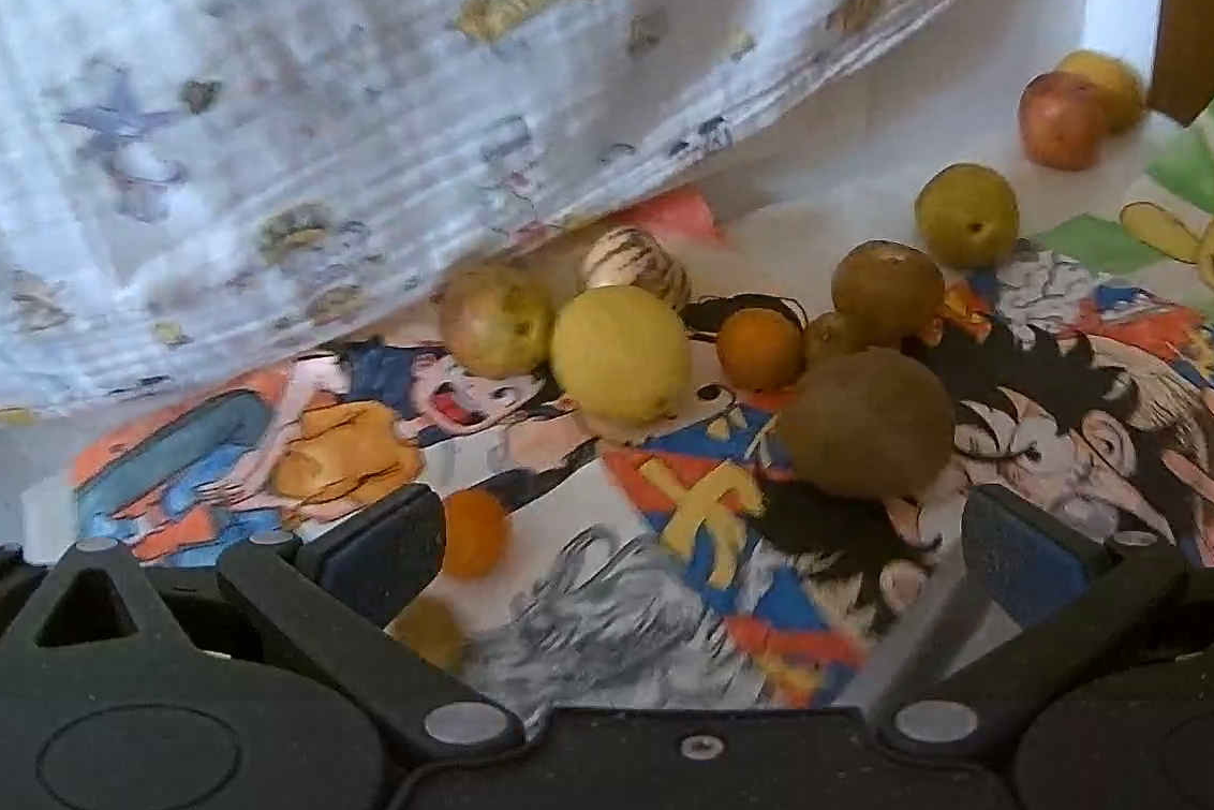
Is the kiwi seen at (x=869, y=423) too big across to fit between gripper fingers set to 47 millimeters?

yes

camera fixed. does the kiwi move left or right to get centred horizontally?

left

